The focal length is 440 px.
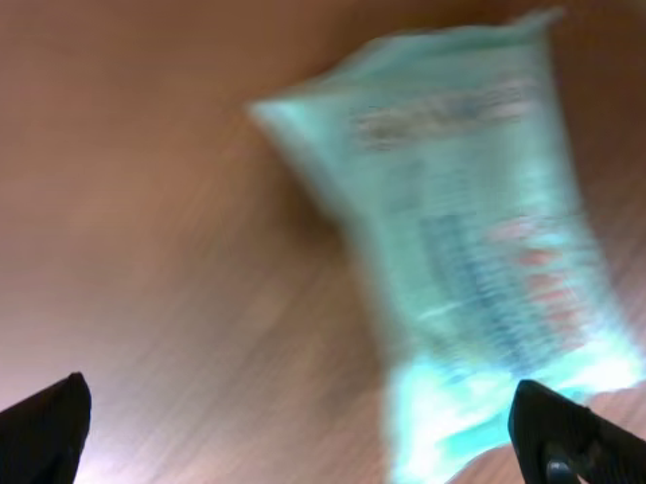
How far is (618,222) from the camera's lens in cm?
15.4

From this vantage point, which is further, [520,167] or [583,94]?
[583,94]

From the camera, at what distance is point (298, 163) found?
148 mm

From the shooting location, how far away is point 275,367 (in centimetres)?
15.2

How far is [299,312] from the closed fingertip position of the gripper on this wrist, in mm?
58

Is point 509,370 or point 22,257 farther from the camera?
point 22,257

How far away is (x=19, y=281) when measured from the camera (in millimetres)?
146

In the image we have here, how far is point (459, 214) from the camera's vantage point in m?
0.128

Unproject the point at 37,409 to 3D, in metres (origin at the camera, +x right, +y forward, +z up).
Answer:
(-0.051, 0.074, -0.030)

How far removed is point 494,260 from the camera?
0.128 meters

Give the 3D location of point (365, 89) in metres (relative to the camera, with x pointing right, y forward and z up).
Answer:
(0.012, 0.126, 0.044)

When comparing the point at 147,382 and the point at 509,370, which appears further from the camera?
the point at 147,382

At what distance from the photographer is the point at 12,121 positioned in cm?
14.4

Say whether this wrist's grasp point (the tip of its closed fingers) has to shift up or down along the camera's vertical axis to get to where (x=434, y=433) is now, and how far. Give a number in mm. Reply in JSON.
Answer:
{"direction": "down", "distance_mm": 22}

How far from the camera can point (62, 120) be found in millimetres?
145

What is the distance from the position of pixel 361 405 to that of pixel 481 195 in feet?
0.270

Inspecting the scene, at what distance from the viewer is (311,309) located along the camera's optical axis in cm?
15.2

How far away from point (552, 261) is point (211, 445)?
0.418 feet

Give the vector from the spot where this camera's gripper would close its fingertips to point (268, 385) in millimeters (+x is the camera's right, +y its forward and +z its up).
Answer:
(-14, 58, -16)

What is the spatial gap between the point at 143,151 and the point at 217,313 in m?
0.061

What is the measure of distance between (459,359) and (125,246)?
0.113 metres

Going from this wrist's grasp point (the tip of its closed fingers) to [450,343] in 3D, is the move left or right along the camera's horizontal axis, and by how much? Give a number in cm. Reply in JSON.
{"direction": "right", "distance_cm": 4.2}

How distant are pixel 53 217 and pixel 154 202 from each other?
0.118 ft

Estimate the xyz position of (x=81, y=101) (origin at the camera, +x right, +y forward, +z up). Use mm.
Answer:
(-83, 145, 48)

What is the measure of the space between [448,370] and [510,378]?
18 millimetres
